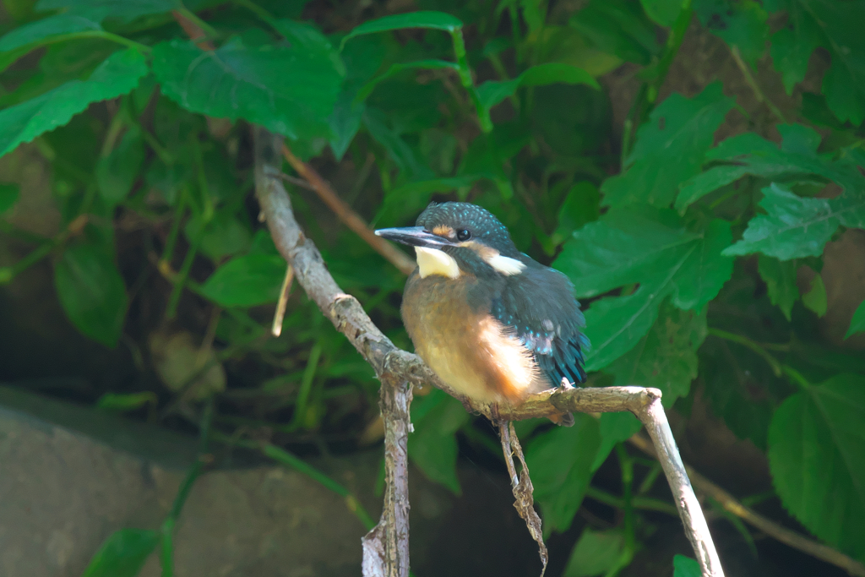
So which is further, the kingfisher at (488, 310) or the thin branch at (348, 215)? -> the thin branch
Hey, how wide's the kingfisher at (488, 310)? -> 60 mm
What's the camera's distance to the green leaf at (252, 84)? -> 442 mm
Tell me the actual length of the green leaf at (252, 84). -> 87 mm
